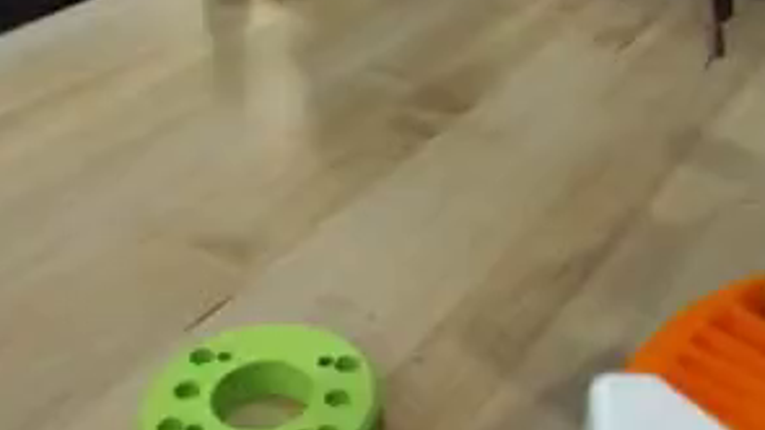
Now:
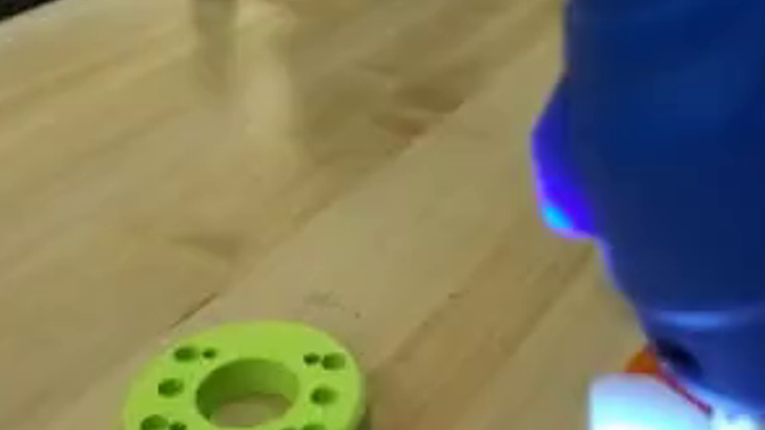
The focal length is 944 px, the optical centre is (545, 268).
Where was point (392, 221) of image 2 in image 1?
[405, 223]
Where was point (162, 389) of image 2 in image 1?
[178, 392]
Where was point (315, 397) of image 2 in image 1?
[329, 399]
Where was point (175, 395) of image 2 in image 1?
[190, 397]
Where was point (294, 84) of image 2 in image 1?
[307, 87]
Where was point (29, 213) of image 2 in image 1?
[46, 218]
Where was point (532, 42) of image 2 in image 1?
[543, 43]
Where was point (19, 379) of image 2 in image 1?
[37, 382]
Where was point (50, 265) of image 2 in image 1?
[67, 269]
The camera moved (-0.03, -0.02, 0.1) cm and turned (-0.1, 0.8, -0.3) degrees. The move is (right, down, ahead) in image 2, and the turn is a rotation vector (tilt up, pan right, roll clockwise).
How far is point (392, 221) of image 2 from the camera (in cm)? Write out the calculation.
In image 1: (405, 223)
Lens distortion: small
Without the rotation = (405, 223) rotated by (0.1, -0.8, 0.3) degrees = (392, 220)
Shift in y = 220 - 221 = -1 px, too small to triangulate
Depth ≈ 49.2 cm
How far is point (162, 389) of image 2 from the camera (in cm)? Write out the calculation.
In image 1: (178, 392)
Lens distortion: small
Without the rotation = (178, 392) rotated by (0.1, -0.8, 0.3) degrees = (162, 389)
Shift in x = 162 - 162 = 0 px, too small to triangulate
Depth ≈ 36.2 cm
